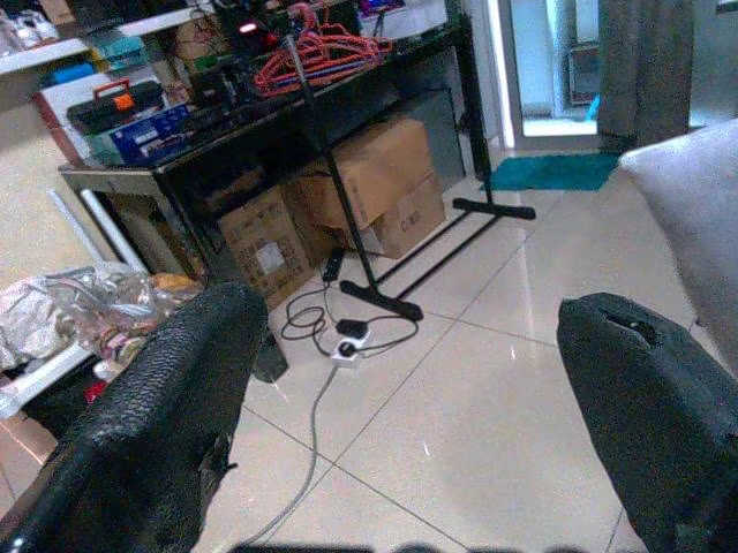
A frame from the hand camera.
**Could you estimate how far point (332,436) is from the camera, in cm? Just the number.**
116.7

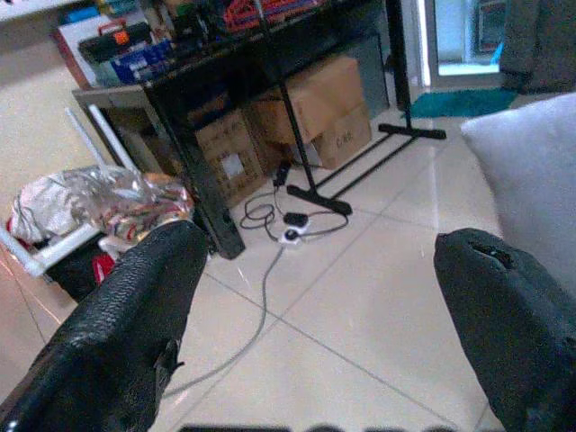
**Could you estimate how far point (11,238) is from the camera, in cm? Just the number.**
120.6

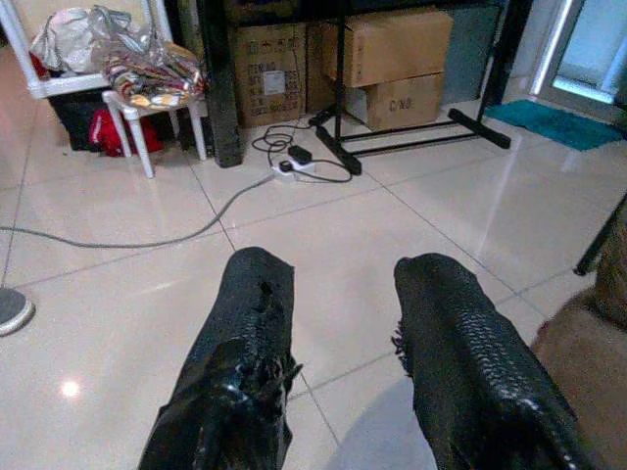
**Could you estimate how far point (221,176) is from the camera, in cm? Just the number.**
139.6

